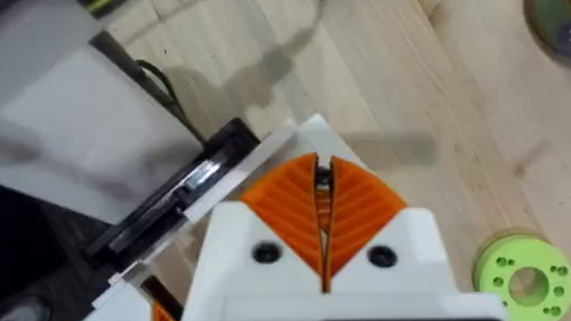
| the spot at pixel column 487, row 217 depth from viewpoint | 37.5 cm |
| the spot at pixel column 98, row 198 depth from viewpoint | 17.6 cm |
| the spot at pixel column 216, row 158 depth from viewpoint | 20.0 cm |
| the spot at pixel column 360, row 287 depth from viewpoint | 11.3 cm |
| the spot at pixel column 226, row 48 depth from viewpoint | 38.1 cm |
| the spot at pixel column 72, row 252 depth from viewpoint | 141.9 cm |
